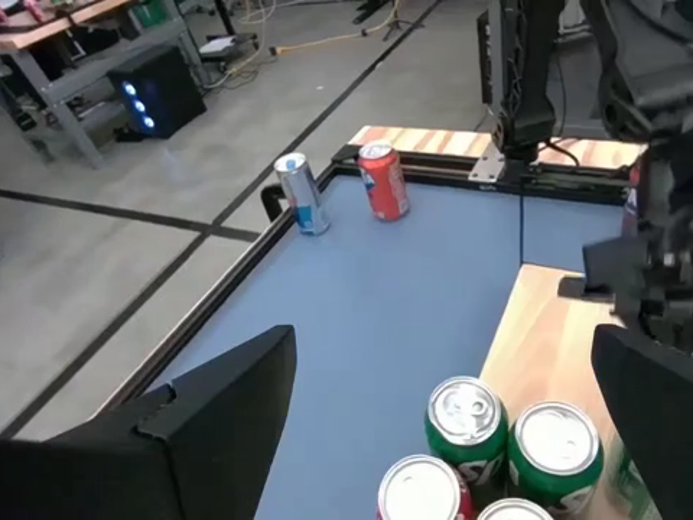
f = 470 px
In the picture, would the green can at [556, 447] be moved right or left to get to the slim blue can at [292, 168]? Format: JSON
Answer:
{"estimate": "left"}
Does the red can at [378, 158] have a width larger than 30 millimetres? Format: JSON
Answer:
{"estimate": true}
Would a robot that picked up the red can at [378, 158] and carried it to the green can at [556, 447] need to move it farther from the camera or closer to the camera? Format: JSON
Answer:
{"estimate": "closer"}
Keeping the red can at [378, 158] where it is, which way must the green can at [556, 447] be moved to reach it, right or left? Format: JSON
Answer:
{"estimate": "left"}
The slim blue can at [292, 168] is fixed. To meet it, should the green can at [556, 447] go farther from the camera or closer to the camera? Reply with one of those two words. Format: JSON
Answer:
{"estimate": "farther"}
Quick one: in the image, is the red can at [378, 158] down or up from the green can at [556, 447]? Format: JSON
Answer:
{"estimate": "up"}
